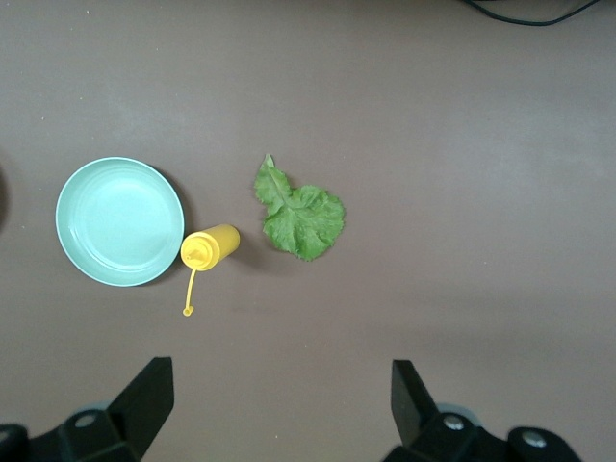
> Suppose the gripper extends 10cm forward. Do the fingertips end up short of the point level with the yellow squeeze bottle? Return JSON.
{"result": true}
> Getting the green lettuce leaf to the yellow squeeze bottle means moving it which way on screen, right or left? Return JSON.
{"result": "left"}
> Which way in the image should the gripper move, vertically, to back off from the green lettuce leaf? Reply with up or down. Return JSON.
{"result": "down"}
